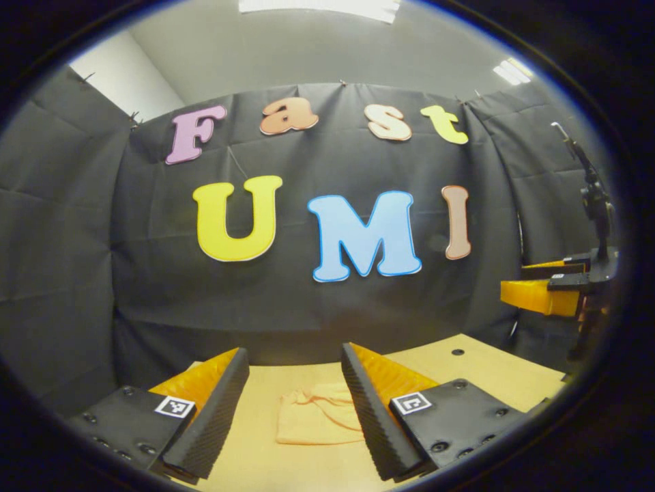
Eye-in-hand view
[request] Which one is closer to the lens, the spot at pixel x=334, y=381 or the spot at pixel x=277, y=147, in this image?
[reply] the spot at pixel x=334, y=381
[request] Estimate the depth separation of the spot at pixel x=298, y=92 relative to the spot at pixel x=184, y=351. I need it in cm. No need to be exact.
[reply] 21 centimeters
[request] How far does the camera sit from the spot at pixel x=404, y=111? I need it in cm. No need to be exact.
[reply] 91 centimeters
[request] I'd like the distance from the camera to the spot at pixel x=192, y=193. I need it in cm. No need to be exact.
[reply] 79 centimeters
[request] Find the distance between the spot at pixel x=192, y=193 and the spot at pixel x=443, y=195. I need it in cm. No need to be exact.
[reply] 110 centimeters
